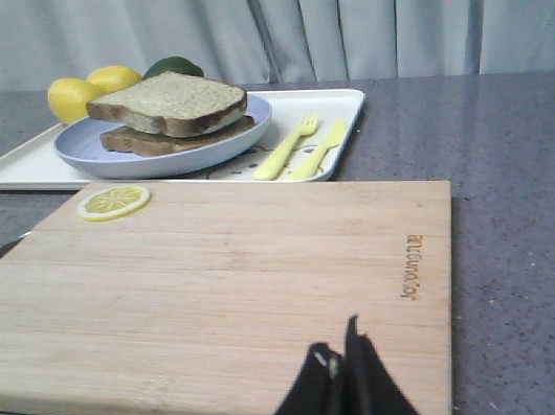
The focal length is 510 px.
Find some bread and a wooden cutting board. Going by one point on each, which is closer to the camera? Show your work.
Bread: pixel (175, 105), depth ≈ 51.9 cm
Wooden cutting board: pixel (175, 314), depth ≈ 31.1 cm
Compare the depths: 31.1 < 51.9
Answer: wooden cutting board
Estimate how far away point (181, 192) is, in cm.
45.1
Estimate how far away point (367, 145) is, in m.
0.545
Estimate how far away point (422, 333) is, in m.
0.276
